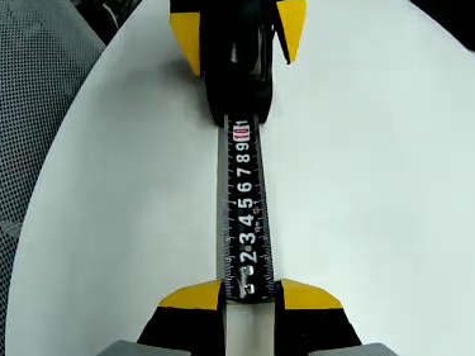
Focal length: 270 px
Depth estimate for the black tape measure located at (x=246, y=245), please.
4.9 inches
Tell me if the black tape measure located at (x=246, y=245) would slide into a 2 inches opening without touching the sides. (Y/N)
Y
